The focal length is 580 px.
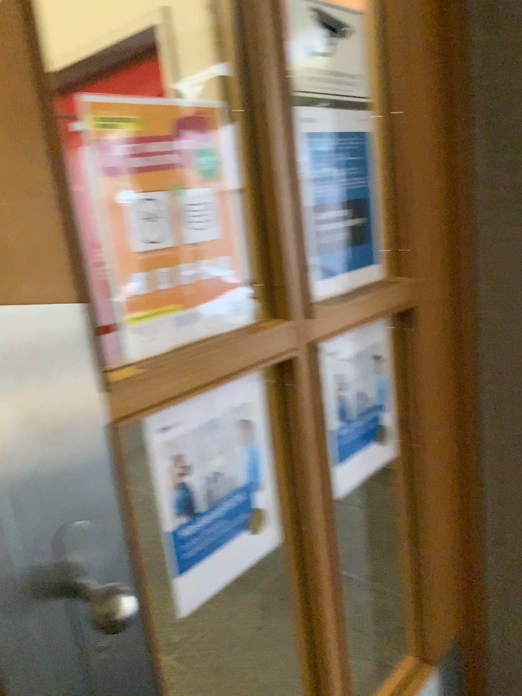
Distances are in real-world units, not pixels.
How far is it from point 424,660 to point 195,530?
92cm

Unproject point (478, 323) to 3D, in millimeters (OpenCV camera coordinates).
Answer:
(478, -37, 1267)

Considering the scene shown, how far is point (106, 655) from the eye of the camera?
0.67m

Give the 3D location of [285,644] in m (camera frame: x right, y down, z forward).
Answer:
(0.08, 0.97, 1.85)

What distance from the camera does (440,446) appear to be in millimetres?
1253

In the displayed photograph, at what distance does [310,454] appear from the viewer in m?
0.93

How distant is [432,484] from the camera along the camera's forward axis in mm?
1252

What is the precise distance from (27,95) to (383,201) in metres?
0.67

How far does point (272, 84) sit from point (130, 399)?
499mm

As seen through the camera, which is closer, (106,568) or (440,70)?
(106,568)

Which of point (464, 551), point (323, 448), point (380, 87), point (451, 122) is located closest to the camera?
point (323, 448)

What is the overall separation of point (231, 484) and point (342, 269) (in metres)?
0.41

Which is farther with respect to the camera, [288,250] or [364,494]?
[364,494]

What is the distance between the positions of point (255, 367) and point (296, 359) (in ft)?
0.32

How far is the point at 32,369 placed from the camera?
605 mm

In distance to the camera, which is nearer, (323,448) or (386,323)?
(323,448)

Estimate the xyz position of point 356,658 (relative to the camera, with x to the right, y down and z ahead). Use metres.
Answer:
(0.31, 1.01, 1.84)

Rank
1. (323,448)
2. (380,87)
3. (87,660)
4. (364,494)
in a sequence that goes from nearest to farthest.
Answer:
(87,660) → (323,448) → (380,87) → (364,494)

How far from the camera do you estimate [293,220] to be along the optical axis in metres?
0.85

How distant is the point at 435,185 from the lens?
44.2 inches

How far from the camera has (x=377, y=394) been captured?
111 cm

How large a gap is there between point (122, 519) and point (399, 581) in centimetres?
113

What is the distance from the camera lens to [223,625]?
2.01 m
